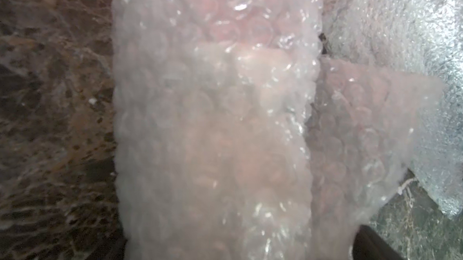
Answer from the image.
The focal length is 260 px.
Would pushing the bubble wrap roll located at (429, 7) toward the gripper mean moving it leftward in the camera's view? yes
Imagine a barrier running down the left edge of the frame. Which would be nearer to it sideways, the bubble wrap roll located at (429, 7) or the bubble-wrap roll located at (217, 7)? the bubble-wrap roll
